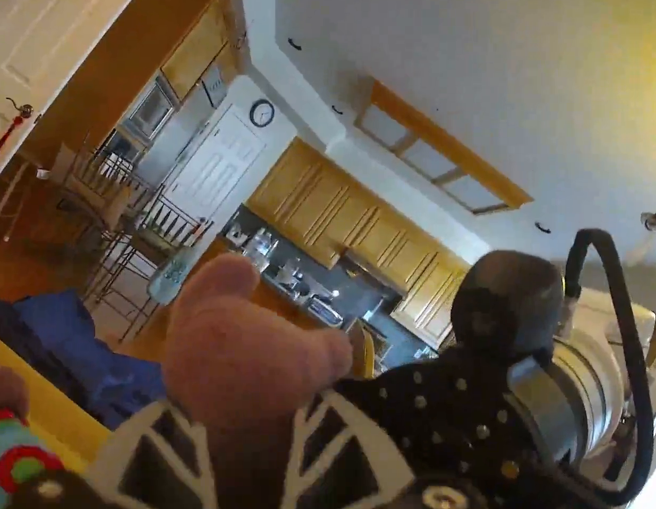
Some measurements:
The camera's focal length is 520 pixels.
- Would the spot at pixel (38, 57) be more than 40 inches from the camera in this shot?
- yes
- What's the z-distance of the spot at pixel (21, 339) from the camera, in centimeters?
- Maybe 214.5 centimeters.
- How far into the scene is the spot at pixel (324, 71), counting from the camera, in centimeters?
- The depth is 462.9 centimeters.
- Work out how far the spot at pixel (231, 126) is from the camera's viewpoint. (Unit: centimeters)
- Depth: 533.6 centimeters.
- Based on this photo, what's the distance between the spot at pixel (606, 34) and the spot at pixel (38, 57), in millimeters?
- roughly 2618 millimeters
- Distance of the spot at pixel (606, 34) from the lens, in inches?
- Approximately 88.8 inches.
